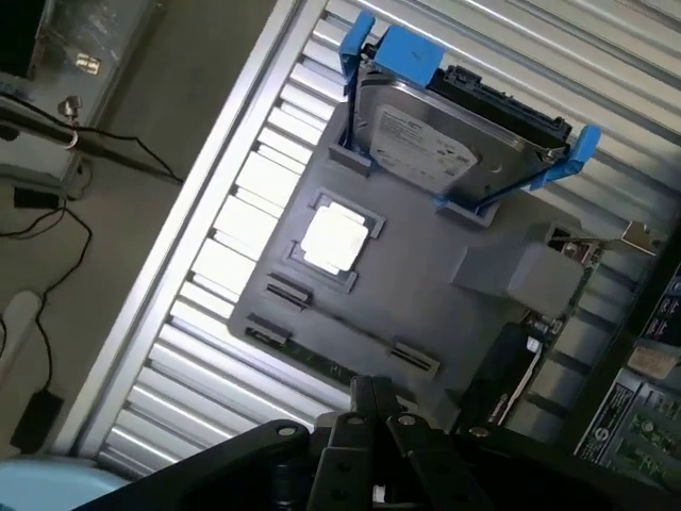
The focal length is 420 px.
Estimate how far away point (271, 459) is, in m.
0.09
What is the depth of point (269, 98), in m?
0.34
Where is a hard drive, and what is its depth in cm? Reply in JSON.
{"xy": [426, 145], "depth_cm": 23.4}
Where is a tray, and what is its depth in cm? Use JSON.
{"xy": [426, 309], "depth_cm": 33.0}
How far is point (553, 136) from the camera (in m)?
0.18
